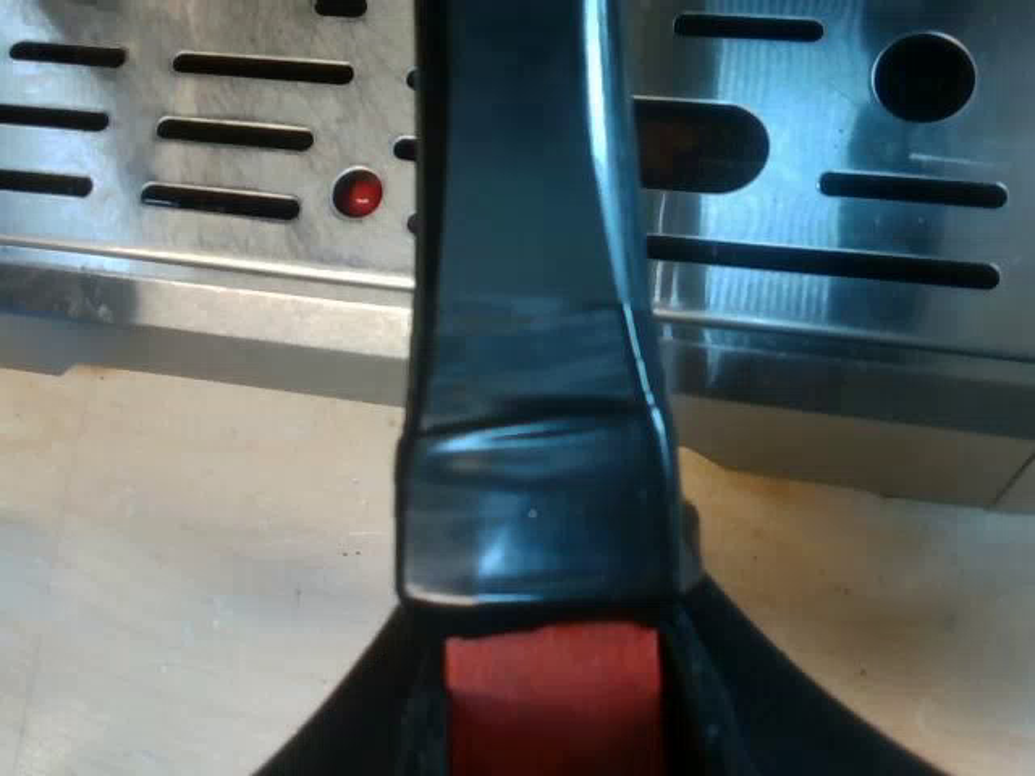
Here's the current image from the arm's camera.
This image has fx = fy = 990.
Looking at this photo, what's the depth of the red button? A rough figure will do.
Approximately 21 cm
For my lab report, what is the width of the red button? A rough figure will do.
Approximately 1 cm
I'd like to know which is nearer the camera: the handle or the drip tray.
The handle
